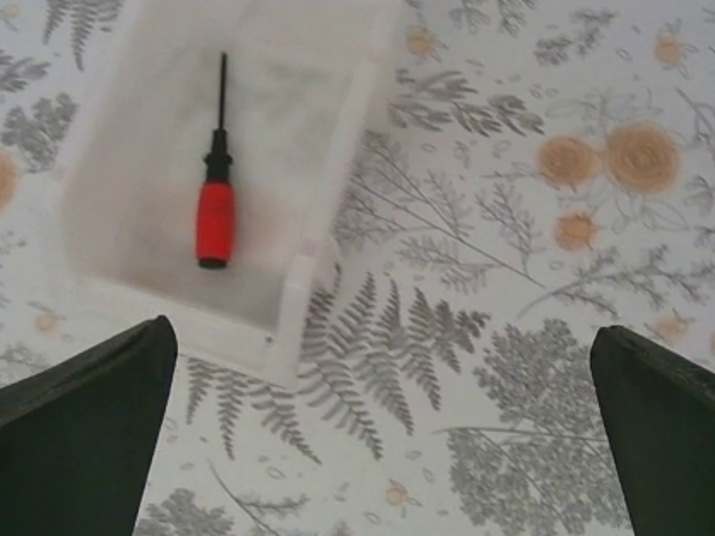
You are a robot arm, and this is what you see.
the point at [218, 194] observed depth (cm) = 34
the bin seen at [286, 103] / the screwdriver seen at [216, 180] distance (cm) = 6
distance from the point at [264, 370] to the point at [218, 194] (cm) = 10
the screwdriver seen at [216, 180] observed depth (cm) = 35
depth at the bin seen at [286, 103] (cm) = 37
distance camera to the point at [264, 370] (cm) = 31
the point at [486, 209] depth from viewpoint (cm) = 35
